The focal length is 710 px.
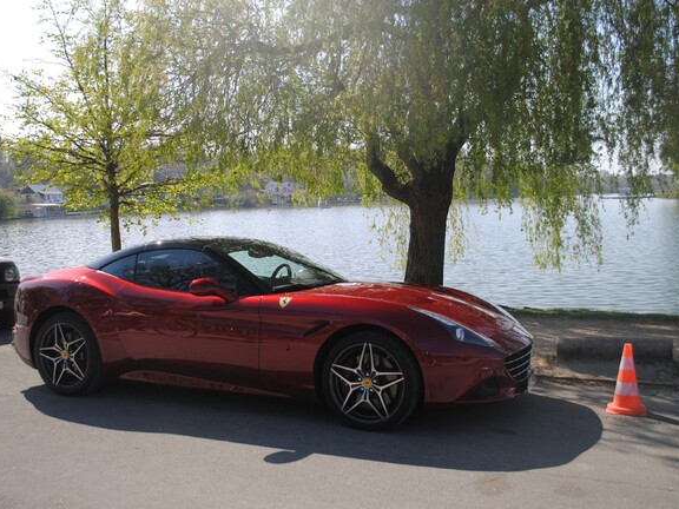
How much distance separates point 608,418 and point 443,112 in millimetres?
4665

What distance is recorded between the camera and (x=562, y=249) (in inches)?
515

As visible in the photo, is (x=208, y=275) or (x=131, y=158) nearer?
(x=208, y=275)

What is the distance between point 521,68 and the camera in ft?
29.2

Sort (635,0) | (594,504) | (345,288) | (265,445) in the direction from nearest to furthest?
1. (594,504)
2. (265,445)
3. (345,288)
4. (635,0)

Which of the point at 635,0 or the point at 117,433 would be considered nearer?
the point at 117,433

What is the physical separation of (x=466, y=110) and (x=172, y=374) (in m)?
5.10

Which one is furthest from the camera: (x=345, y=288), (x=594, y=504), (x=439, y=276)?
(x=439, y=276)

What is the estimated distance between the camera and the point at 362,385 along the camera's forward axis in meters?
5.19

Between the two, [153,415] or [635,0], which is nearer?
[153,415]

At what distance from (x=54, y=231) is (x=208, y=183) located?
37411mm

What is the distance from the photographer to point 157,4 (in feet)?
36.3

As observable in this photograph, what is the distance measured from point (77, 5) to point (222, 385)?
11.2 metres

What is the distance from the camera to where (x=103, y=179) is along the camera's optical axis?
15.0 m

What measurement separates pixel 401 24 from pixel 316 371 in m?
5.76

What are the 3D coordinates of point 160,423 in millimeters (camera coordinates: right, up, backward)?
(-1389, -1316, -5508)

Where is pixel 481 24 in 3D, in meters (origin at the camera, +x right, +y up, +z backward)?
(1.79, 2.90, -8.96)

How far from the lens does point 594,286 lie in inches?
783

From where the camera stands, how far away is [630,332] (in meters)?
9.72

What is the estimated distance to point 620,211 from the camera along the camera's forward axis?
1111 centimetres

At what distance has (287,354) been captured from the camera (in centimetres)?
543

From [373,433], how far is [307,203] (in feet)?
35.0

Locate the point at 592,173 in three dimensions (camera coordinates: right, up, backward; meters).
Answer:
(3.86, 1.23, -10.88)
